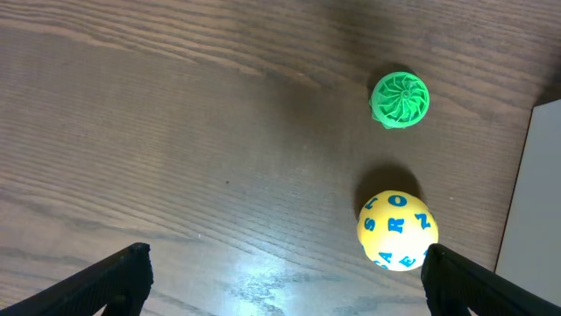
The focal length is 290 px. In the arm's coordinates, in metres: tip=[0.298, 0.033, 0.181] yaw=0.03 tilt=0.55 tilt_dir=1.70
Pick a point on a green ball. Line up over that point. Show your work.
Green ball: at (401, 98)
Where the gripper would land: (293, 210)
Offset right in the image ≈ 0.098 m
Offset up in the image ≈ 0.103 m
Image right, in the arm's axes = (cos(yaw), sin(yaw)) = (cos(0.03), sin(0.03)) = (1.000, 0.030)
Image up, in the arm's axes = (-sin(yaw), cos(yaw)) = (-0.030, 1.000)
Move = offset right × image right + offset up × image up = 0.098 × (1.000, 0.030) + 0.103 × (-0.030, 1.000) = (0.095, 0.106) m
Target = tip + move = (0.298, 0.033) + (0.095, 0.106) = (0.393, 0.139) m
Distance to move = √(0.095² + 0.106²) = 0.142 m
Lined up to begin with (within 0.02 m)? 0.142 ≥ 0.02, so no
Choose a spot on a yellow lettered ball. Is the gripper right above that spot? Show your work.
Yellow lettered ball: at (396, 230)
Where the gripper would land: (293, 210)
Offset right in the image ≈ 0.082 m
Offset up in the image ≈ -0.009 m
Image right, in the arm's axes = (cos(yaw), sin(yaw)) = (cos(0.03), sin(0.03)) = (1.000, 0.030)
Image up, in the arm's axes = (-sin(yaw), cos(yaw)) = (-0.030, 1.000)
Move = offset right × image right + offset up × image up = 0.082 × (1.000, 0.030) + (-0.009) × (-0.030, 1.000) = (0.082, -0.007) m
Target = tip + move = (0.298, 0.033) + (0.082, -0.007) = (0.380, 0.026) m
Distance to move = √(0.082² + (-0.007)²) = 0.082 m
Lined up (within 0.02 m)? 0.082 ≥ 0.02, so no
